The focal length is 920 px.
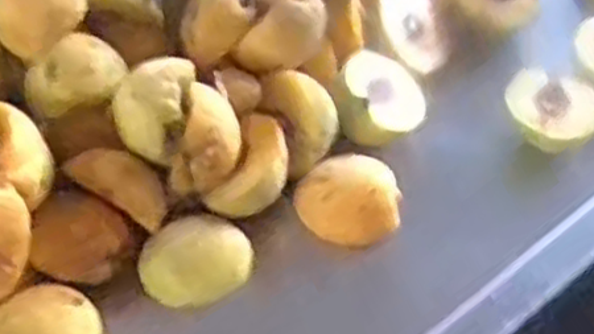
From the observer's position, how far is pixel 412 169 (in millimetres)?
586

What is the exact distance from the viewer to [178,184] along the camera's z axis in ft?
1.643

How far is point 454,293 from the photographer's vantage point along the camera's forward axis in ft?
1.940

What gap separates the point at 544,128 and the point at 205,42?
0.209 meters

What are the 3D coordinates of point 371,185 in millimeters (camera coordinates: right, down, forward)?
(42, 10, 514)

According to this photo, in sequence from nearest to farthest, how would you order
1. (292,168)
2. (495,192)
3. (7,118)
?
1. (7,118)
2. (292,168)
3. (495,192)

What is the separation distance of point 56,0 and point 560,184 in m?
0.330

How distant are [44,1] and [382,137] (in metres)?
0.206

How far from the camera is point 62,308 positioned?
0.471 m

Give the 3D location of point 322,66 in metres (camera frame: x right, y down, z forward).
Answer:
(0.016, -0.062, 0.566)

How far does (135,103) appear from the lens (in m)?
0.489

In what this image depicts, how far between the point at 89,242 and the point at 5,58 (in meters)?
0.116

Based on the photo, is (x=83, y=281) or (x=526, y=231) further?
(x=526, y=231)

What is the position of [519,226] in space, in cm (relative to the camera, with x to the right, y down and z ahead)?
(14.5, 3.9, 59.2)

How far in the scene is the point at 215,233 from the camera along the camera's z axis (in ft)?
1.636

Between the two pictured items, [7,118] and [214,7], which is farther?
[214,7]

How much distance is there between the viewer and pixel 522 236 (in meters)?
0.593

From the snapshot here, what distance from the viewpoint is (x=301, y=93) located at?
53.0cm

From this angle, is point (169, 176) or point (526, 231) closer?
point (169, 176)

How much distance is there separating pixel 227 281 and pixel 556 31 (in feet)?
1.367

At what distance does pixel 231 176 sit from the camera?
20.36 inches

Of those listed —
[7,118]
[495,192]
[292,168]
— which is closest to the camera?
[7,118]

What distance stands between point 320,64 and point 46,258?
0.199 meters
